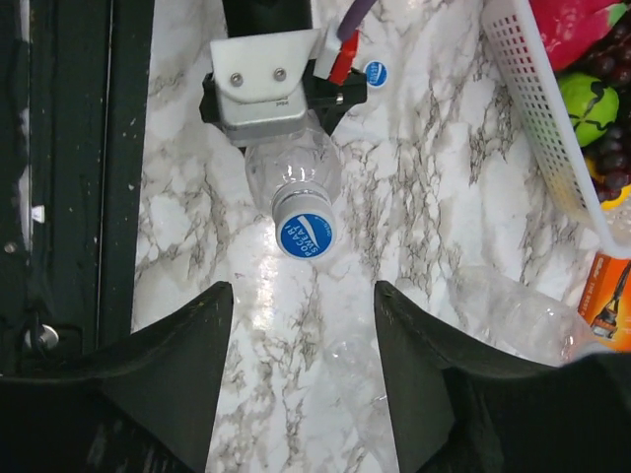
Relative to the camera, the cap near (x=303, y=216) sits at a depth of 18 cm.
The camera sees the bottle near (x=294, y=171) at a depth of 21 cm.
